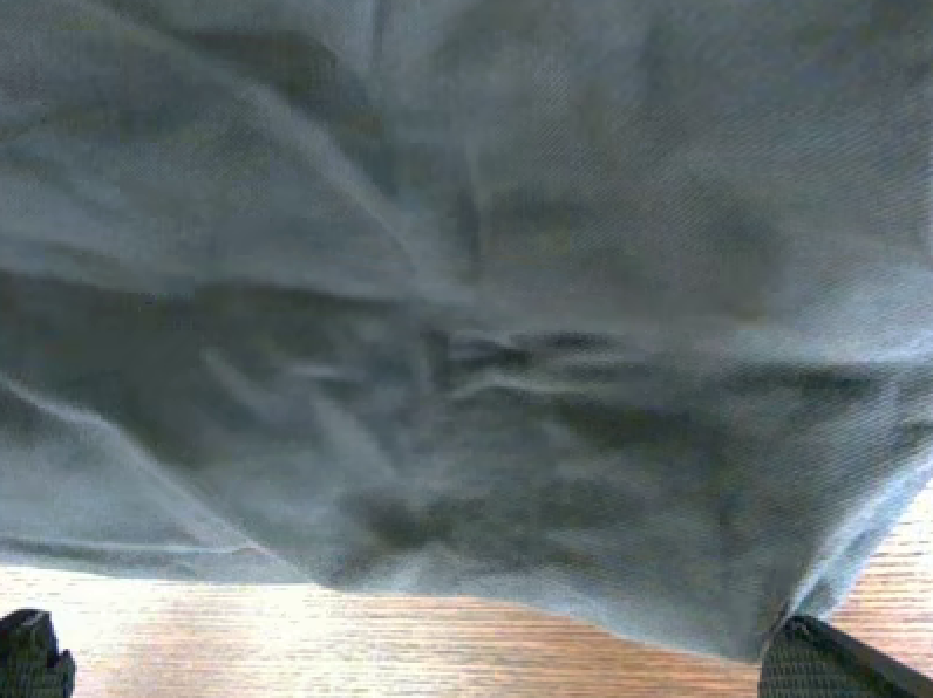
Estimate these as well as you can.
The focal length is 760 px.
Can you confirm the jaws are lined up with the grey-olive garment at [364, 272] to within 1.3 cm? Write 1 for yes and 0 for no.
0

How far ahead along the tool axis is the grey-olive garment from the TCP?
7.3 cm

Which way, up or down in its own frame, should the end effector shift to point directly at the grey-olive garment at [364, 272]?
up

